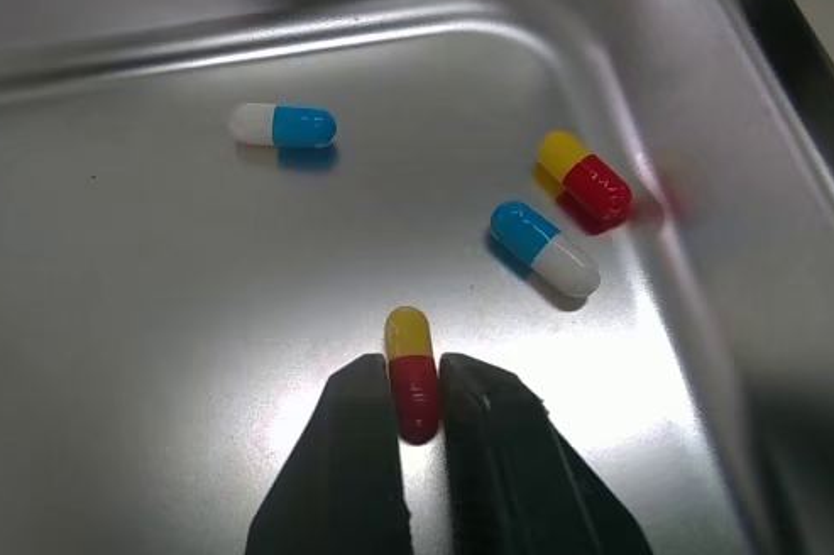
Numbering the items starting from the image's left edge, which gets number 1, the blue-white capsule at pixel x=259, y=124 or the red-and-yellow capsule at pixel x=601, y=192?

the blue-white capsule

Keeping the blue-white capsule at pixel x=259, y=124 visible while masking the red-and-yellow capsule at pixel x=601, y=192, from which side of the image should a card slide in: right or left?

right

